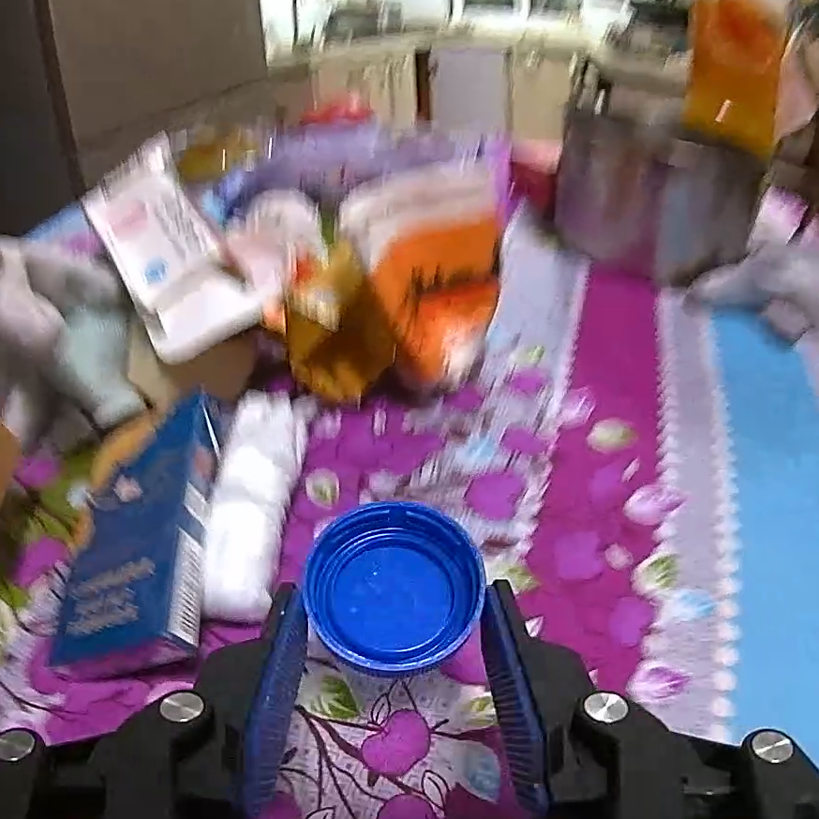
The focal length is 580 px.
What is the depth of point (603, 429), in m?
0.212
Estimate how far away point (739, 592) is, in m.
0.155
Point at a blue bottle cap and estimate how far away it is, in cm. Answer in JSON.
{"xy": [393, 584], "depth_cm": 12.5}
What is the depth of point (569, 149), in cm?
29.8
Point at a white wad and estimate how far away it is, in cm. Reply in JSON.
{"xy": [250, 505], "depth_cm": 16.7}
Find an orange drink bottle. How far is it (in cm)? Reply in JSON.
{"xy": [737, 56], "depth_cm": 29.4}
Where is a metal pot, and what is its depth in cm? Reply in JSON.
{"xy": [631, 206], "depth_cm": 27.8}
